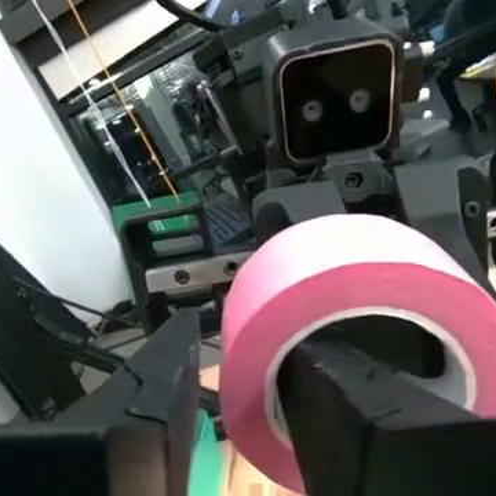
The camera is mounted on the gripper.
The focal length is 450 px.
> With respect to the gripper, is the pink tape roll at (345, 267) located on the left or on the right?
right
